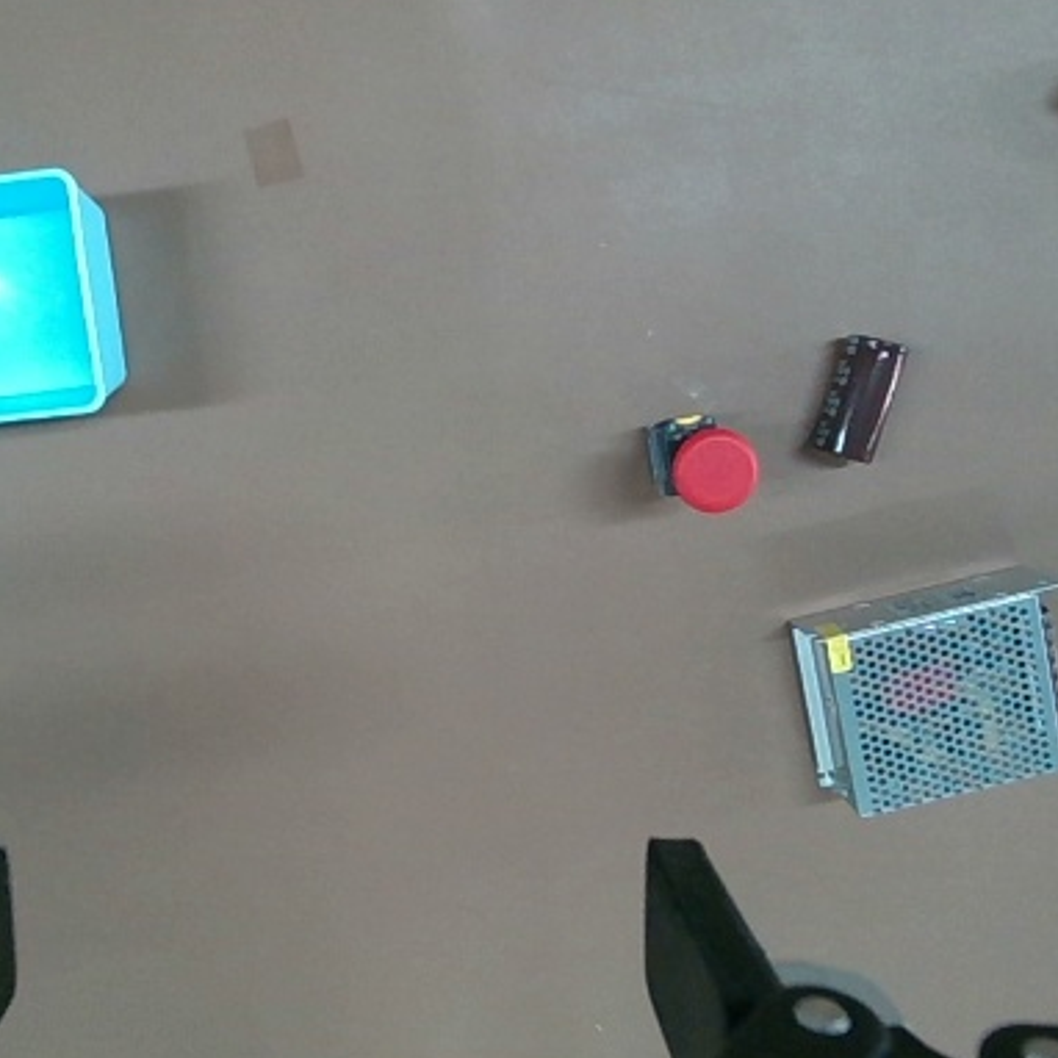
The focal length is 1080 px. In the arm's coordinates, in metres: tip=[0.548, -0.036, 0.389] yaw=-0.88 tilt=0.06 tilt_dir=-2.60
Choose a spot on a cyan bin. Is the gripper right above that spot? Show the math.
Cyan bin: at (103, 286)
Going straight down, the gripper lands at: (389, 472)
Error right in the image ≈ -0.134 m
Error up in the image ≈ 0.097 m
Image right, in the arm's axes = (cos(yaw), sin(yaw)) = (cos(-0.88), sin(-0.88)) = (0.637, -0.771)
Image up, in the arm's axes = (-sin(yaw), cos(yaw)) = (0.771, 0.637)
Move = error right × image right + error up × image up = -0.134 × (0.637, -0.771) + 0.097 × (0.771, 0.637) = (-0.011, 0.165) m
Goal = tip + move = (0.548, -0.036) + (-0.011, 0.165) = (0.537, 0.129) m
Length of the move = √((-0.011)² + 0.165²) = 0.165 m
Lined up (within 0.02 m)? 0.165 ≥ 0.02, so no
